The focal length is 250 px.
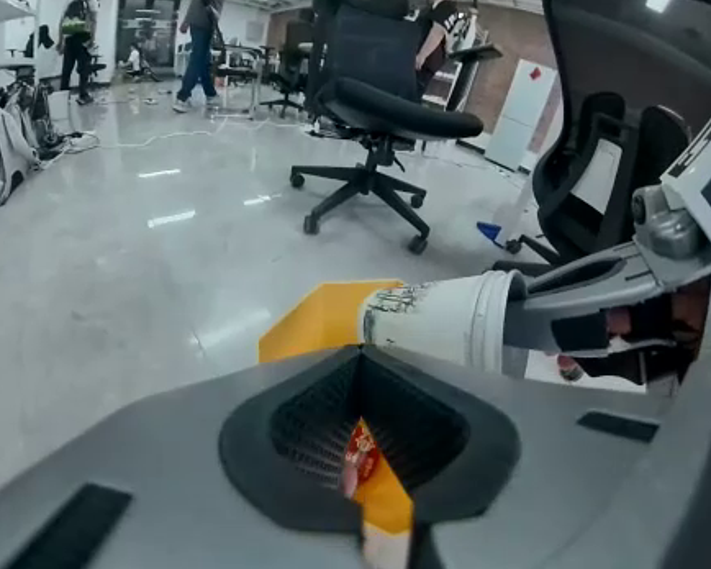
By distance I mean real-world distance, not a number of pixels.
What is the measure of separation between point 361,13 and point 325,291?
134.1 cm

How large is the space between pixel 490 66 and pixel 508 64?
0.299 meters

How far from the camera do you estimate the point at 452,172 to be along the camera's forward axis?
1.908 metres

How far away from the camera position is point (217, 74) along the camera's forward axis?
1.412m

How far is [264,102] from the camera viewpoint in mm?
2128

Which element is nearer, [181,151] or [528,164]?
[181,151]

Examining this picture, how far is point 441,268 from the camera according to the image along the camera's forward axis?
839mm

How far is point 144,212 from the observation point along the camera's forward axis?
67.0cm

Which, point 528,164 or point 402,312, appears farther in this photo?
point 528,164

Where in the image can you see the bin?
[315, 314]

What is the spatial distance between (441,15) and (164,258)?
7.981 feet

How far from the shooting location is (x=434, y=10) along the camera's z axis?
1152 mm

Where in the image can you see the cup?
[451, 314]

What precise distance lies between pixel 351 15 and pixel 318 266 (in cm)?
116.7

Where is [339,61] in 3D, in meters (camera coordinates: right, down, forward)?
(-0.066, -0.924, 0.770)

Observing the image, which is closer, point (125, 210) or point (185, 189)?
point (125, 210)

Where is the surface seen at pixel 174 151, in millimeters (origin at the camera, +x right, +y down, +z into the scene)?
(-1004, -677, 1036)

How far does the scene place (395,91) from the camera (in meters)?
0.894

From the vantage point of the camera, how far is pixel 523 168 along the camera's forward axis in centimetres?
319.3
